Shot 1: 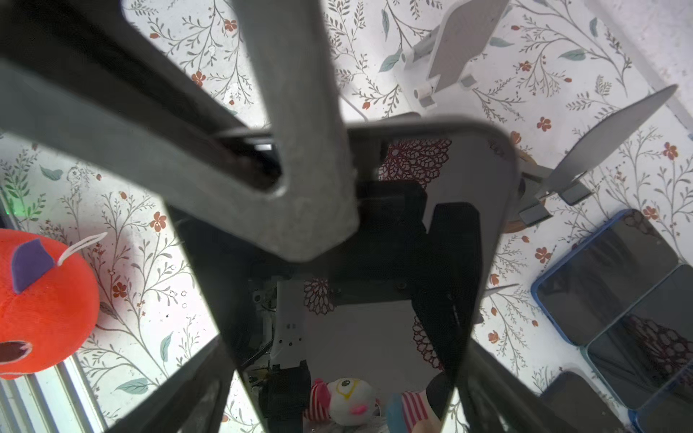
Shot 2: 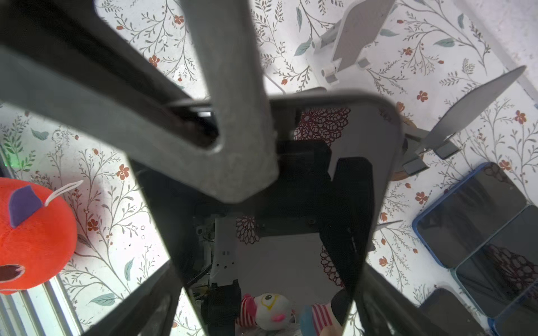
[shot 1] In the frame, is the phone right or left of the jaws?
right
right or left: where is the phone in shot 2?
right
